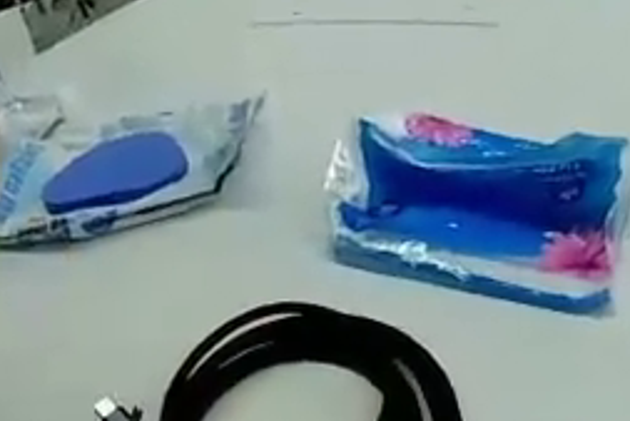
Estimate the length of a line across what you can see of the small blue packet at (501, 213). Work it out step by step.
Actual size ~ 13.6 cm
Opposite edges: (330, 192), (627, 229)
Size in the image = sqrt((627 - 330)**2 + (229 - 192)**2) = 299 px
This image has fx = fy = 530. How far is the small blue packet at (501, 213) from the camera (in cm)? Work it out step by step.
Distance = focal length * actual size / size in the image = 530 * 13.6 / 299 = 24.1 cm
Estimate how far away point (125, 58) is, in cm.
58.7
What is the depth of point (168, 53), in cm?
55.4
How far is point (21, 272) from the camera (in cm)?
27.6
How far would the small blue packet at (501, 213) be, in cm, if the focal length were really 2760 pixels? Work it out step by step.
Distance = focal length * actual size / size in the image = 2760 * 13.6 / 299 = 125.5 cm
